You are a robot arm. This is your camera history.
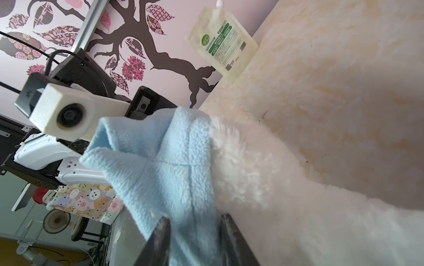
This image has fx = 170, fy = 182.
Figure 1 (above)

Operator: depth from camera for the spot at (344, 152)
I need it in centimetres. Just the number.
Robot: 27.6
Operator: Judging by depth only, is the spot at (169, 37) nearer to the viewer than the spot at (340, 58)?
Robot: nope
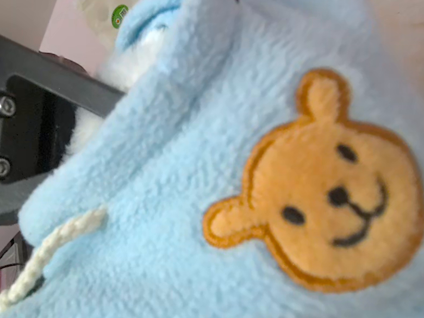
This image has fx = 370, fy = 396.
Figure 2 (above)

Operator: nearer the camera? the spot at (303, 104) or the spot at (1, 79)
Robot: spot at (303, 104)
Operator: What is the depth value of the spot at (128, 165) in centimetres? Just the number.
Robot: 7.7
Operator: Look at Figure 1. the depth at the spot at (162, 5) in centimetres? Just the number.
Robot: 53.6
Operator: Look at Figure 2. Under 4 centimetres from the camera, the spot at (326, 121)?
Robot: nope
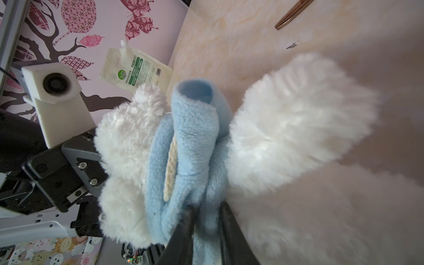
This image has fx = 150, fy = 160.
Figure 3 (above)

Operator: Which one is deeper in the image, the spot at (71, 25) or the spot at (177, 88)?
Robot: spot at (71, 25)
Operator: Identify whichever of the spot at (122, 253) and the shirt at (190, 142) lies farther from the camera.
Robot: spot at (122, 253)
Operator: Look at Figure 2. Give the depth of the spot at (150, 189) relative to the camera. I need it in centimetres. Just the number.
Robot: 7.7
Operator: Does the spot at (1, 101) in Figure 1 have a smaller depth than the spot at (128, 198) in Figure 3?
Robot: nope
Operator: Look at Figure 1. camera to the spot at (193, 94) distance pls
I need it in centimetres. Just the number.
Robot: 71.4
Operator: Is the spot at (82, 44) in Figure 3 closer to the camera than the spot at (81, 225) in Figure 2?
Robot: nope
